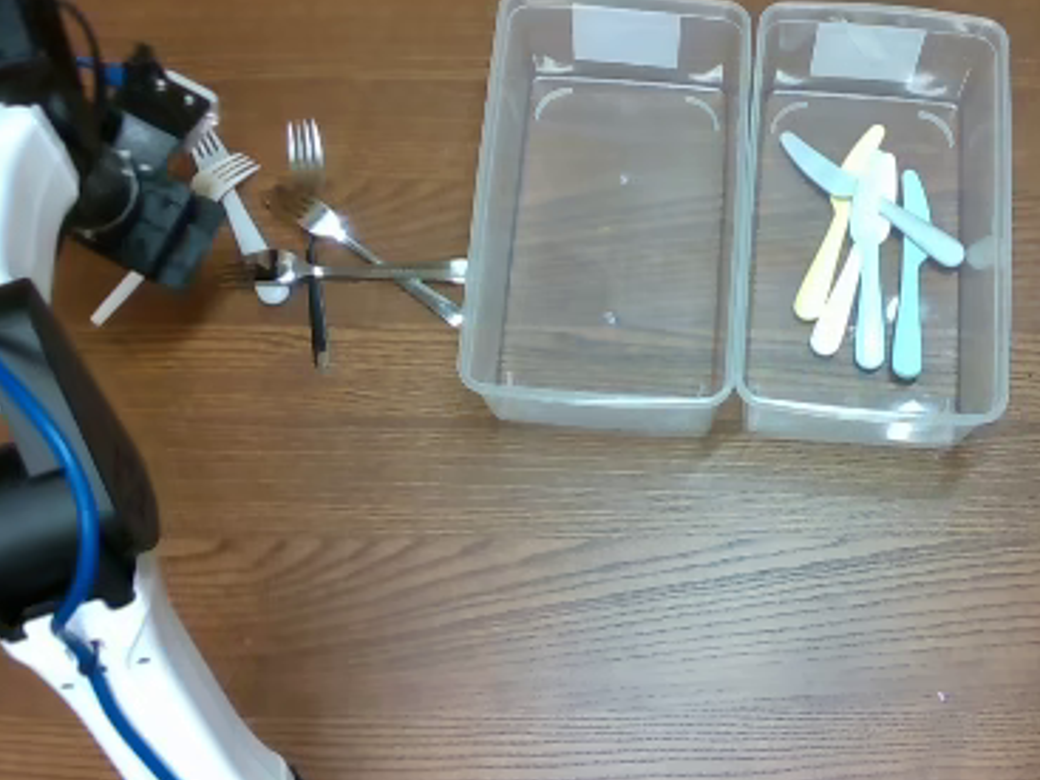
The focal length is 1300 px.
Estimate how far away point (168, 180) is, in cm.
84.5
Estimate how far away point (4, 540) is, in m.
0.517
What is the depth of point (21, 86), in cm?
65.2
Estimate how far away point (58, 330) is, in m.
0.525
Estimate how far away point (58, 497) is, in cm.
52.0
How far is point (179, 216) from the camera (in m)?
0.844
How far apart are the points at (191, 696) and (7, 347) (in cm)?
19.8
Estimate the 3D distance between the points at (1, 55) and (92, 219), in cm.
10.9
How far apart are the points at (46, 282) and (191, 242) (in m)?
0.275
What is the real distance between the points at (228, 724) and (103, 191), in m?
0.330
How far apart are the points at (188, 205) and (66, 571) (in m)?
0.375
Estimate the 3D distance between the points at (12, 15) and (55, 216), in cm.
16.4
